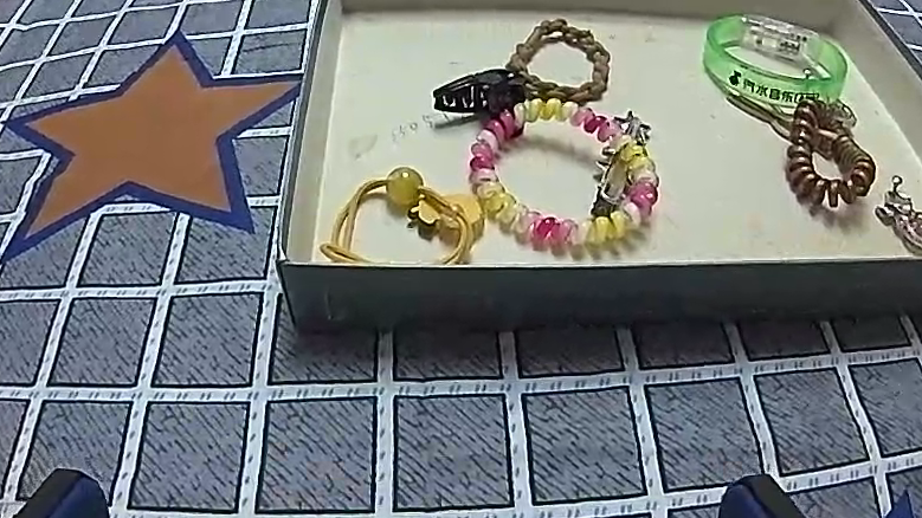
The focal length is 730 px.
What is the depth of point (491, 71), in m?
0.29
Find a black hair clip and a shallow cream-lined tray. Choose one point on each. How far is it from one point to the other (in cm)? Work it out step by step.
Black hair clip: pixel (490, 90), depth ≈ 28.4 cm
Shallow cream-lined tray: pixel (404, 21), depth ≈ 35.4 cm
Gap across the image ≈ 6.4 cm
Depth gap = 35.4 - 28.4 = 7.0 cm
Distance = √(gap across the image² + depth gap²) = √(6.4² + 7.0²) = 9.5 cm
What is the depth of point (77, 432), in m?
0.21
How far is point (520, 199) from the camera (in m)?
0.27
